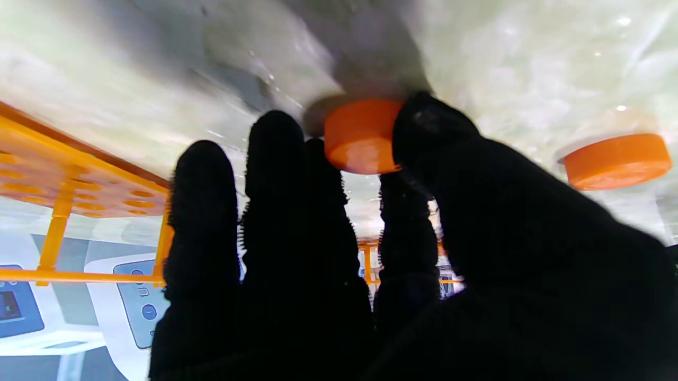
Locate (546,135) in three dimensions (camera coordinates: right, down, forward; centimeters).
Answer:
(8.1, -2.2, 11.1)

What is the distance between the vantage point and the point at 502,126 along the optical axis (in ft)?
0.34

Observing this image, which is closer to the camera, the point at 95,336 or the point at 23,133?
the point at 23,133

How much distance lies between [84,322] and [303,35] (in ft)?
2.03

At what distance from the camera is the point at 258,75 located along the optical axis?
3.13 inches

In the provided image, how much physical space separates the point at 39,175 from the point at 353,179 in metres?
0.15

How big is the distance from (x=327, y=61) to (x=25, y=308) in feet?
1.95

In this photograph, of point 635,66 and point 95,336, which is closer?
point 635,66

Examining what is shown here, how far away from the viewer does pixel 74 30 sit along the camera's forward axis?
65 millimetres

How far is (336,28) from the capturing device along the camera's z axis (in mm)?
65

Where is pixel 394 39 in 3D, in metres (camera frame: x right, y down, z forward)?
(0.014, -0.036, 0.068)

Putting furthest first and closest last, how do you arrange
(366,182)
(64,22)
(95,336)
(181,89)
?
(95,336) → (366,182) → (181,89) → (64,22)

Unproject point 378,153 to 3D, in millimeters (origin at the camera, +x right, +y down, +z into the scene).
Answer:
(14, -13, 99)

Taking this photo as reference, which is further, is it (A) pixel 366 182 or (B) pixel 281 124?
(A) pixel 366 182

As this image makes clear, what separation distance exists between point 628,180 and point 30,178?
0.891ft

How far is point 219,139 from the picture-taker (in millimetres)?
114

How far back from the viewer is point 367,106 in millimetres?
91

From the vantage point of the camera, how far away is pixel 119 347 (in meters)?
0.50

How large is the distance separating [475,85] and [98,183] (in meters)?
0.17

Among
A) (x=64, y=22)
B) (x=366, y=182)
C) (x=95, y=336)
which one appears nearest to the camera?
(x=64, y=22)

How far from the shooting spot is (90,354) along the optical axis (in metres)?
0.46

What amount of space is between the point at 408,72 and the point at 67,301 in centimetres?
61.9

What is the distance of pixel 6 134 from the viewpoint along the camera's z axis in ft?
0.31
